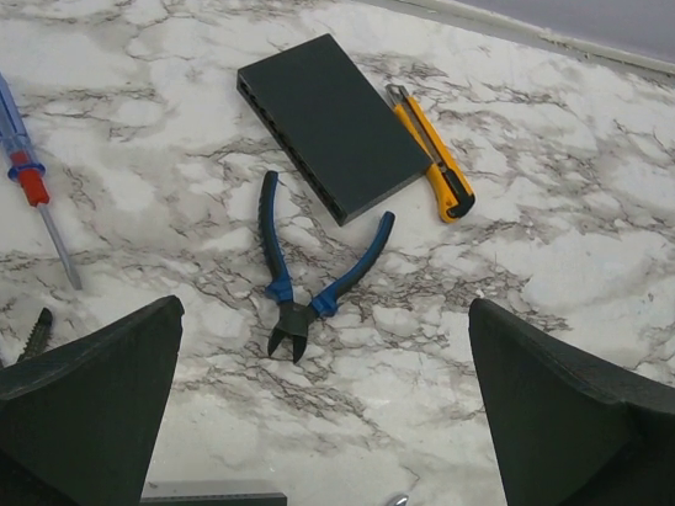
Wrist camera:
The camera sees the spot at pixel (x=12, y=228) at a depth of 34.5 centimetres.
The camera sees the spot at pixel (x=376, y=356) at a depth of 37.5 centimetres.
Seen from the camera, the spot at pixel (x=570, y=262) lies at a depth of 45.0 centimetres.
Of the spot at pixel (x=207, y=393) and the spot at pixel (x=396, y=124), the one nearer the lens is the spot at pixel (x=207, y=393).
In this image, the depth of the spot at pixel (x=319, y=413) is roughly 35.1 centimetres.
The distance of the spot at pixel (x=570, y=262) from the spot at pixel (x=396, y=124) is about 21.0 centimetres.
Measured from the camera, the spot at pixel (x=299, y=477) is 33.3 centimetres away.
